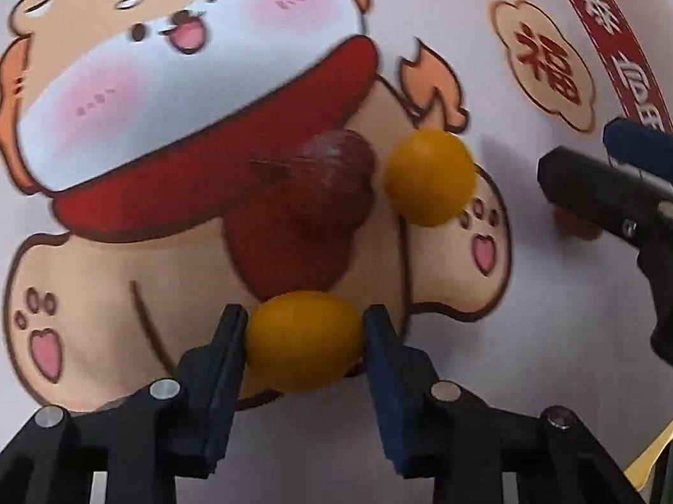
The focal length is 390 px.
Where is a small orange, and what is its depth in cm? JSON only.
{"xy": [302, 339], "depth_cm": 10.1}
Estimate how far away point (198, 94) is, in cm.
13.9
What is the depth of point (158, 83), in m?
0.14
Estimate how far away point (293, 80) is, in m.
0.15
